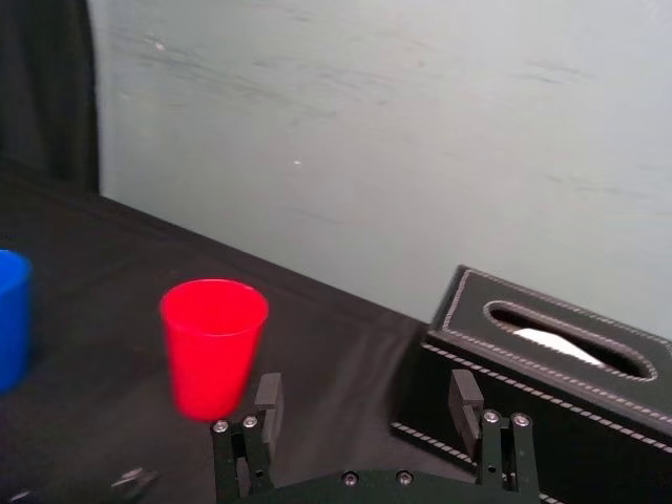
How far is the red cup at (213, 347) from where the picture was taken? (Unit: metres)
Somewhere near 0.241 m.

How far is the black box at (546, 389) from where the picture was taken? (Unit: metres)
Somewhere near 0.242 m.

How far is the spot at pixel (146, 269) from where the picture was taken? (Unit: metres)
Somewhere near 0.430 m.

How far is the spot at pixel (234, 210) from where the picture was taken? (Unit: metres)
Somewhere near 0.844 m.

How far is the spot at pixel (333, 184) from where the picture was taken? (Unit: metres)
Somewhere near 0.748 m.

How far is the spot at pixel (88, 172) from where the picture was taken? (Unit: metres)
Somewhere near 0.872 m.

